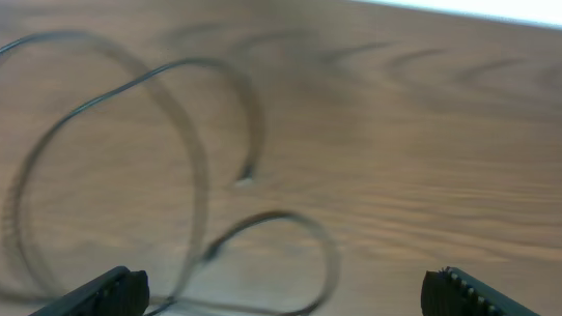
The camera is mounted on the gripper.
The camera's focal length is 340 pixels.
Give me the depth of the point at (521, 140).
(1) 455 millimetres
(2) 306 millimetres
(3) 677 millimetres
1

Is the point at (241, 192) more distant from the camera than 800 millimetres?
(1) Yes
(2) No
2

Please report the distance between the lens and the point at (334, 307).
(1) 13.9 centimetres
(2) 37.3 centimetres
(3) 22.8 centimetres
2

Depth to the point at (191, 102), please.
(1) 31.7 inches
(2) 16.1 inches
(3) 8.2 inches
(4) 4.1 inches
2

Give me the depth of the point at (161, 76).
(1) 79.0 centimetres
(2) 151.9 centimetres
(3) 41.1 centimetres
3

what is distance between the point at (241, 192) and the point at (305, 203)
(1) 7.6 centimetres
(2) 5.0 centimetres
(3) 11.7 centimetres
1

